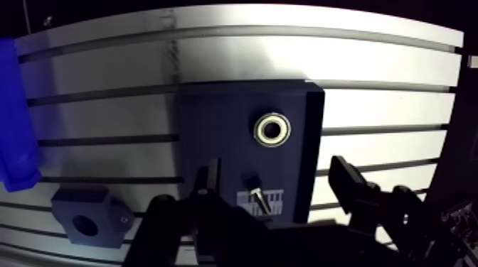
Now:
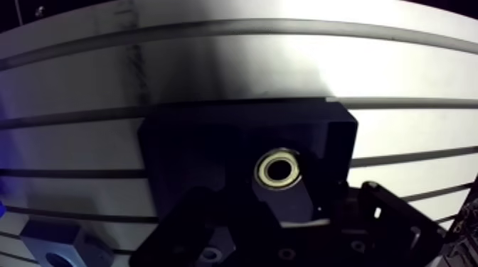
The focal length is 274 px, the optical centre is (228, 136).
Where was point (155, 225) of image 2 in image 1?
[176, 184]
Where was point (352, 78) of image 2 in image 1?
[322, 66]
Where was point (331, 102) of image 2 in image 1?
[308, 82]
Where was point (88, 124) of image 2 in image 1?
[130, 98]
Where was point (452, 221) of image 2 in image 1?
[424, 194]
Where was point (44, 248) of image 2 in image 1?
[73, 212]
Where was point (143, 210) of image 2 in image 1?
[167, 171]
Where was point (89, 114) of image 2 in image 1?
[131, 91]
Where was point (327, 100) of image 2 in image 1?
[305, 81]
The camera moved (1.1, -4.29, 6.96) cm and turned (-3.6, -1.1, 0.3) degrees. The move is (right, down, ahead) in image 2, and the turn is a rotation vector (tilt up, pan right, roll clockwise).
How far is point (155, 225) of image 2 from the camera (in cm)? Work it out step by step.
Same point in image 1: (176, 184)
Lens distortion: too large to triangulate
Depth ≈ 22.4 cm
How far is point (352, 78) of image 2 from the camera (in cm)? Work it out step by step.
Same point in image 1: (322, 66)
Lens distortion: too large to triangulate
Depth ≈ 16.2 cm
